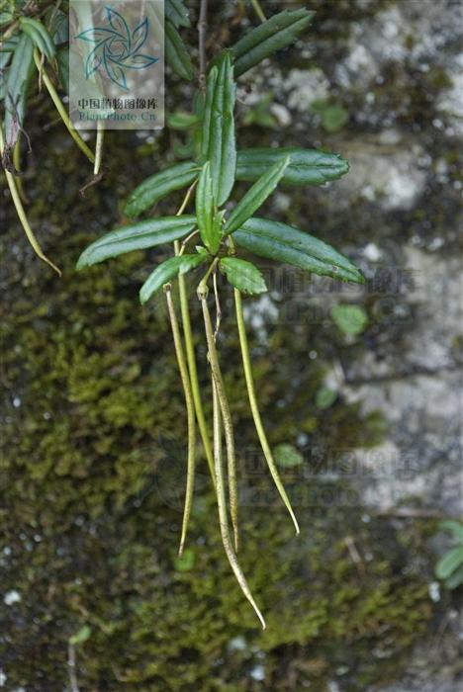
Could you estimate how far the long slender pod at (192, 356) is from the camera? about 32.5 centimetres
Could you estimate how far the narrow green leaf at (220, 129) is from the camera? about 33.4 centimetres
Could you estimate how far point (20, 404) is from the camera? about 42.2 centimetres
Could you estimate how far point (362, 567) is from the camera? about 45.4 centimetres
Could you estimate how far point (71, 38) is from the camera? about 34.2 centimetres
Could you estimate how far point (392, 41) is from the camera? about 45.3 centimetres
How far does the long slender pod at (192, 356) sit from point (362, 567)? about 16.8 centimetres
